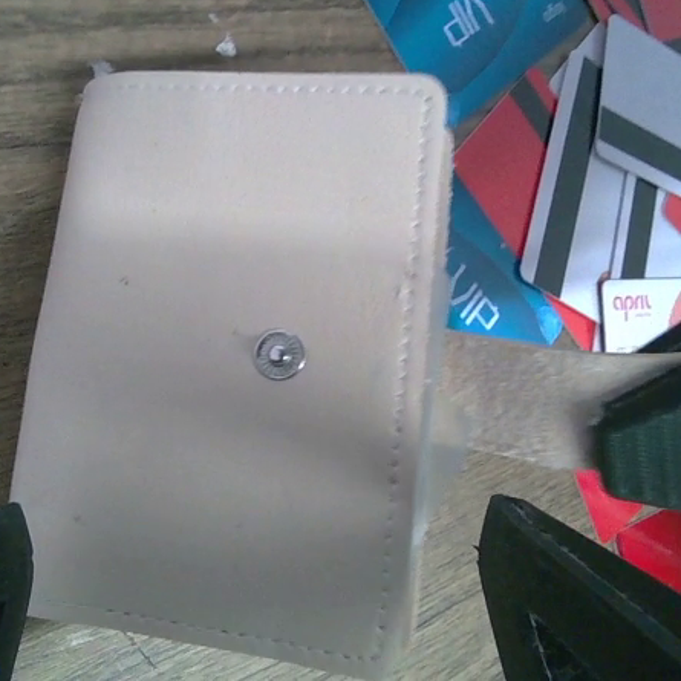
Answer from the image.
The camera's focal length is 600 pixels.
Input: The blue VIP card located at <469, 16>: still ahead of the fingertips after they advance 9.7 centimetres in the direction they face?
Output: Yes
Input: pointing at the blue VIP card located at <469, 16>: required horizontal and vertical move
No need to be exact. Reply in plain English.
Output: Slide 7 centimetres right and 8 centimetres up.
